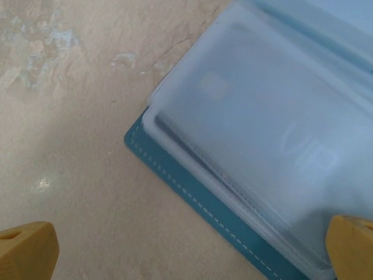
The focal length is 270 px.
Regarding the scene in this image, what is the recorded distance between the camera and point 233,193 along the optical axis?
0.12 meters

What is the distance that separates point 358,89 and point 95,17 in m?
0.14

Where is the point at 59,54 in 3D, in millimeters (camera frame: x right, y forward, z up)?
(-72, 152, 49)

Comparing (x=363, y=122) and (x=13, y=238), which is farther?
(x=363, y=122)

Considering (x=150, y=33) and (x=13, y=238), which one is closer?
(x=13, y=238)

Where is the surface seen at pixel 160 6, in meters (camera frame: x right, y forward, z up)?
(-0.014, 0.137, 0.069)

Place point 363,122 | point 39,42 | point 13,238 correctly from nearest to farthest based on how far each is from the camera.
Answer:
point 13,238 → point 363,122 → point 39,42

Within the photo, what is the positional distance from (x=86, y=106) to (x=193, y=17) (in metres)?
0.07

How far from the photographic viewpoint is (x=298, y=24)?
11.6 centimetres

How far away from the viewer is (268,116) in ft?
0.37

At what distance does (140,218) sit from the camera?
0.13 m

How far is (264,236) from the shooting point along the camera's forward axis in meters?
0.11

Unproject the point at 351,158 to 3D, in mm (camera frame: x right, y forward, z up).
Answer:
(63, 103, -7)

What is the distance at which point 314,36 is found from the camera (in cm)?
11.3

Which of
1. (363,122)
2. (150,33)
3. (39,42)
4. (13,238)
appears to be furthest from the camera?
(39,42)

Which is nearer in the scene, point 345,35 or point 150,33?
point 345,35

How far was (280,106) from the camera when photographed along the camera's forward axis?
0.370ft

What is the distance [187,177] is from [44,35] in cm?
12.0

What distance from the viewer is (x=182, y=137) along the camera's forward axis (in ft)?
0.41

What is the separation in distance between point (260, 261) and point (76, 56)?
0.447 ft

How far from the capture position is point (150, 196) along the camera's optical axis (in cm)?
12.7
